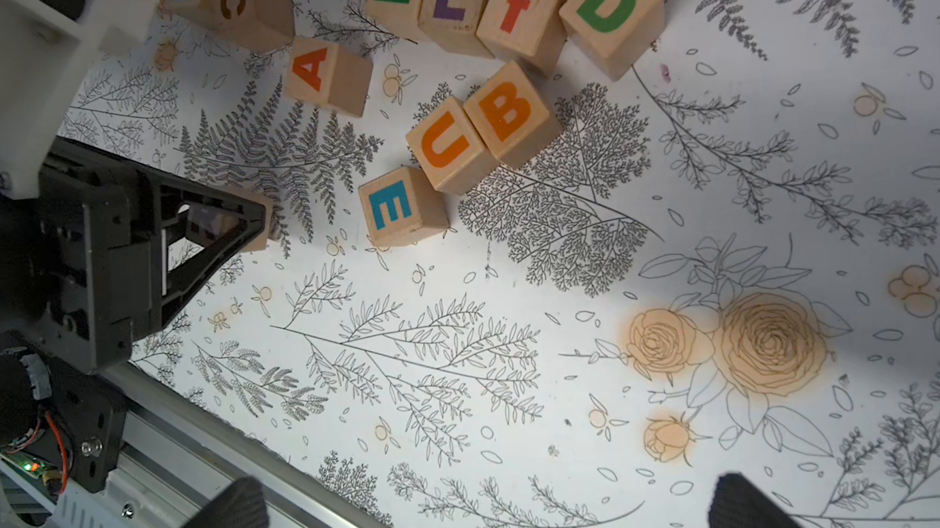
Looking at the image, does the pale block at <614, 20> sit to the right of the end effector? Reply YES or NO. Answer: YES.
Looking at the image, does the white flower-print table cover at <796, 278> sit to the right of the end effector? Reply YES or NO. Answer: YES.
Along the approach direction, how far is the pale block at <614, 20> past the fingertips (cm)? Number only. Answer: 13.5
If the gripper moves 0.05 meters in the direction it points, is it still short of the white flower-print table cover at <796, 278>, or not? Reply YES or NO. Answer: YES.
